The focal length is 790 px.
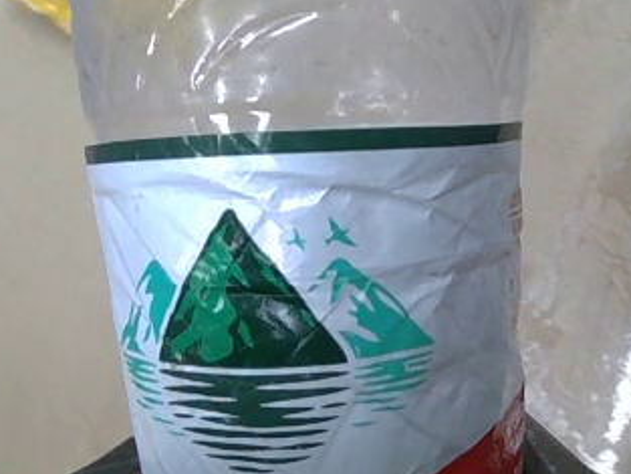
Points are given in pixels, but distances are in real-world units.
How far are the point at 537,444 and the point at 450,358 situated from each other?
36 millimetres

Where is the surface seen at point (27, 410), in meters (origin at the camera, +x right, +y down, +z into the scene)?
(-0.158, 0.096, 0.445)

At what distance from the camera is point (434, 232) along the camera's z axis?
0.083 meters

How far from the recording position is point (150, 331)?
0.287ft

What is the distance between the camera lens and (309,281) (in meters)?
0.081

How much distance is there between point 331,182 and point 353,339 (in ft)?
0.054

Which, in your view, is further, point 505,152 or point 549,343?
point 549,343

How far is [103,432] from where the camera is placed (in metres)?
0.412

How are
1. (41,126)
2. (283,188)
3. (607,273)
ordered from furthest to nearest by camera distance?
(41,126)
(607,273)
(283,188)

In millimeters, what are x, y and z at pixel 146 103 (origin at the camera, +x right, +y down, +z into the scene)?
(-18, -14, 87)

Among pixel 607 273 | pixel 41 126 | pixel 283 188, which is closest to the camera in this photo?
pixel 283 188

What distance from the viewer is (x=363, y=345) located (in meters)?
0.082

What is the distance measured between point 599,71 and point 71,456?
12.76 inches

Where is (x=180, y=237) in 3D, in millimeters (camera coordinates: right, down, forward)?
(-14, 0, 84)

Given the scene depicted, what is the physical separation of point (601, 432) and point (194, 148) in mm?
253

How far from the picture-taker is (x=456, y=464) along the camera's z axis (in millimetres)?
88

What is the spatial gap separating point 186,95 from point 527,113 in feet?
0.977

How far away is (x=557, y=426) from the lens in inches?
11.71

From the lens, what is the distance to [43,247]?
1.603ft

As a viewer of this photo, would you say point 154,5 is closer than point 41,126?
Yes

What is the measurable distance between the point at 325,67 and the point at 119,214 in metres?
0.028

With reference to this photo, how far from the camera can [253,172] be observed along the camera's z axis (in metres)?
0.080
